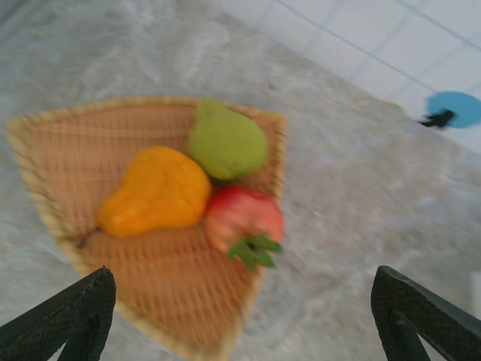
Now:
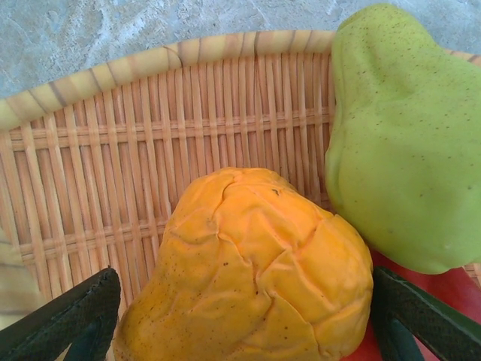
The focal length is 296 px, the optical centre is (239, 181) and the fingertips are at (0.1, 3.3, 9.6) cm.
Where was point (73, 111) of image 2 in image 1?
[75, 119]
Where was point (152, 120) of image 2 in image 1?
[111, 128]
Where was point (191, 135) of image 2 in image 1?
[128, 136]
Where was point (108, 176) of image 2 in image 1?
[87, 149]
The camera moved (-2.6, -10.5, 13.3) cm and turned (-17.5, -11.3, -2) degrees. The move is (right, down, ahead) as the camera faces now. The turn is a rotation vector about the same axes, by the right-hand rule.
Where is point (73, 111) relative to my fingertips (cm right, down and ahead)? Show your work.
In image 1: (75, 119)
Lens distortion: small
Without the rotation = (75, 119) rotated by (17.5, 11.3, 2) degrees = (135, 20)
Disparity in y = 20 - 111 = -91 px
Pixels from centre = 20 - 181 = -161 px
Depth = (focal length * move down - pixels from centre * move ahead) / disparity = (296 * (-10.5) - (-161) * 13.3) / (-91) = (-3108 - (-2141.3)) / (-91) = -966.7 / (-91) = 10.6 cm
Right of the camera = (x - centre x) * depth / focal length = (73 - 239) * 10.6 / 296 = -5.9 cm
Down from the camera = (y - centre y) * depth / focal length = (111 - 181) * 10.6 / 296 = -2.5 cm
From the fingertips = (right, down, depth) - fingertips = (-5.9, -2.5, 10.6) - (0.1, 3.3, 9.6) = (-6.0, -5.8, 1.0) cm
Would closing now pinch that exact spot? no
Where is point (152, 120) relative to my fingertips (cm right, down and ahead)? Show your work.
In image 1: (111, 128)
Lens distortion: small
Without the rotation = (111, 128) rotated by (17.5, 11.3, 2) degrees = (170, 29)
Disparity in y = 29 - 120 = -91 px
Pixels from centre = 29 - 181 = -152 px
Depth = (focal length * move down - pixels from centre * move ahead) / disparity = (296 * (-10.5) - (-152) * 13.3) / (-91) = (-3108 - (-2021.6)) / (-91) = -1086.4 / (-91) = 11.9 cm
Right of the camera = (x - centre x) * depth / focal length = (152 - 239) * 11.9 / 296 = -3.5 cm
Down from the camera = (y - centre y) * depth / focal length = (120 - 181) * 11.9 / 296 = -2.5 cm
From the fingertips = (right, down, depth) - fingertips = (-3.5, -2.5, 11.9) - (0.1, 3.3, 9.6) = (-3.6, -5.8, 2.3) cm
Would closing now pinch that exact spot? no
